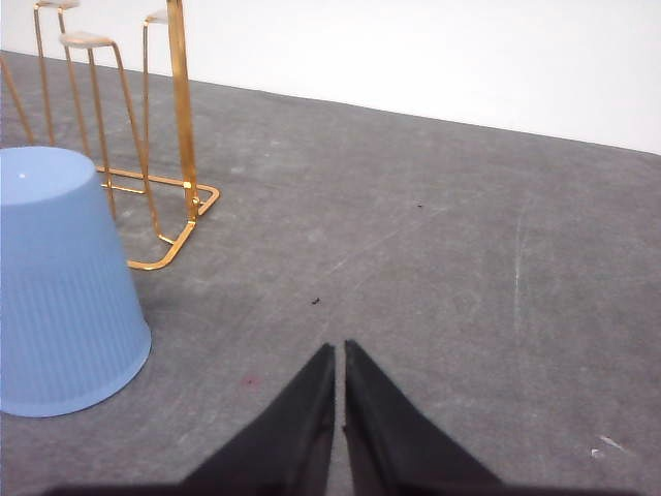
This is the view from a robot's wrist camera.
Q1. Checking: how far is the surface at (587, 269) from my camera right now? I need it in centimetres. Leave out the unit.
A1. 39.0

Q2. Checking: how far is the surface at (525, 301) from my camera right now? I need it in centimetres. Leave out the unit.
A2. 34.3

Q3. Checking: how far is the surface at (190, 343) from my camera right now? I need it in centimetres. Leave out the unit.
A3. 27.3

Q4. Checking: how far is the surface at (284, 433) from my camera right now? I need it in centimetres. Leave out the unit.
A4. 7.9

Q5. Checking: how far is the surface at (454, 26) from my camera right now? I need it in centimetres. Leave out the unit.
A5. 62.4

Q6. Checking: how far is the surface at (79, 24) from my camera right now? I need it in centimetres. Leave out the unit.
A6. 70.0

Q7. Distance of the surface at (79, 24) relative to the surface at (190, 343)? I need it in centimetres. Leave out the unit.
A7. 65.3

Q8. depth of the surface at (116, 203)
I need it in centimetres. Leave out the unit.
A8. 39.0

